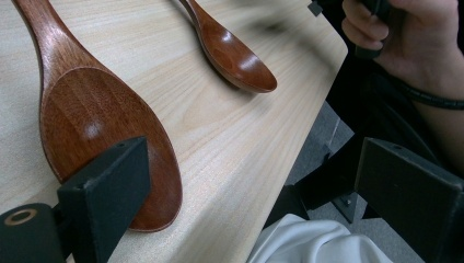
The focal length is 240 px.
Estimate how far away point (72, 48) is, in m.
0.071
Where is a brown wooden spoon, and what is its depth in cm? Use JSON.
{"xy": [95, 114], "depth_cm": 7.5}
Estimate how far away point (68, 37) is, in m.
0.070
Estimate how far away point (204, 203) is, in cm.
11.4
